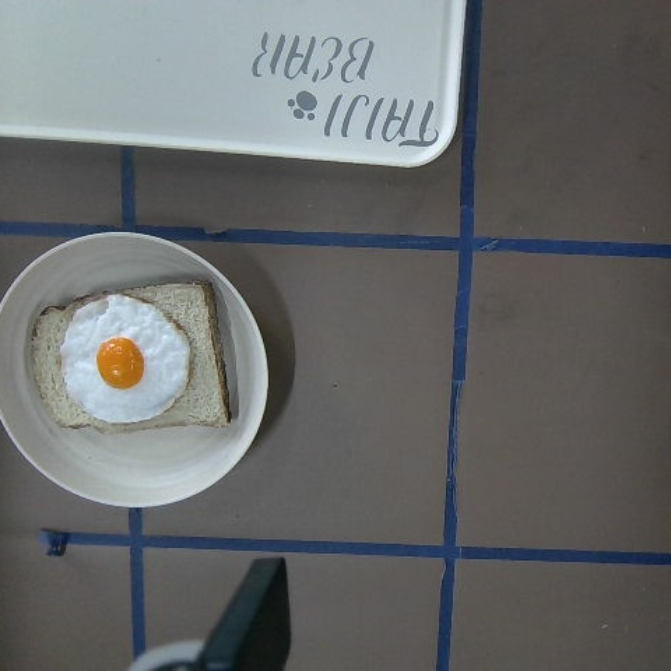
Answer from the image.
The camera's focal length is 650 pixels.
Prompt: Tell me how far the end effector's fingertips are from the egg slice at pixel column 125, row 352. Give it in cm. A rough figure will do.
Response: 37 cm.

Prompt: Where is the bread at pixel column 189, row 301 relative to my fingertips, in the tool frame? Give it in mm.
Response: Left by 185 mm; up by 48 mm; forward by 306 mm.

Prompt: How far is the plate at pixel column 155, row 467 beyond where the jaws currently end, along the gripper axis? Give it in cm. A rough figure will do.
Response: 32 cm.

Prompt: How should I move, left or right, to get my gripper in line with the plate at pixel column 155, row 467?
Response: Left.

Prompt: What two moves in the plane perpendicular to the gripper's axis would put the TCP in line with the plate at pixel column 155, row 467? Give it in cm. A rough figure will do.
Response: Left by 22 cm; down by 8 cm.

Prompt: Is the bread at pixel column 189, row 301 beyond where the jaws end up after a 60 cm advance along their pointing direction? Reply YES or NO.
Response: NO.

